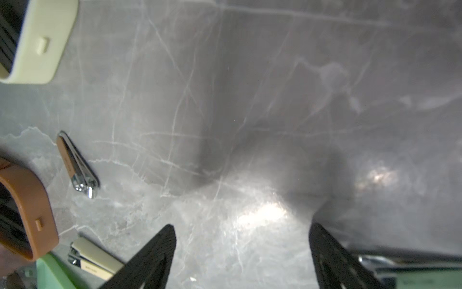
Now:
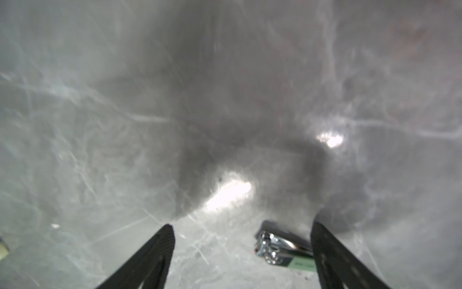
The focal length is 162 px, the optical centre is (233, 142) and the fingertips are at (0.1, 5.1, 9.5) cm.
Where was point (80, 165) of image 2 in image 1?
[240, 244]
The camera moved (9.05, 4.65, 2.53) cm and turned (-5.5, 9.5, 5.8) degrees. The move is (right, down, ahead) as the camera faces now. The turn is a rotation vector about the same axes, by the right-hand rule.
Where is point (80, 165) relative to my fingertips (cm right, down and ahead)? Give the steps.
Match in image 1: (240, 244)
Lens distortion: small
Without the rotation = (240, 244) rotated by (5.5, -9.5, -5.8) degrees = (222, 224)
Disparity in x = 222 - 80 = 142 px
Pixels from centre = 222 - 233 = -11 px
Depth = (focal length * move right - pixels from centre * move ahead) / disparity = (162 * 9.05 - (-11) * 2.53) / 142 = (1466.1 - (-27.83)) / 142 = 1493.93 / 142 = 10.5 cm
Right of the camera = (x - centre x) * depth / focal length = (80 - 233) * 10.5 / 162 = -9.9 cm
Down from the camera = (y - centre y) * depth / focal length = (165 - 142) * 10.5 / 162 = 1.5 cm
From the fingertips = (right, down, depth) - fingertips = (-9.9, 1.5, 10.5) - (0.1, 5.1, 9.5) = (-10.0, -3.6, 1.0) cm
Would closing now pinch that exact spot? no
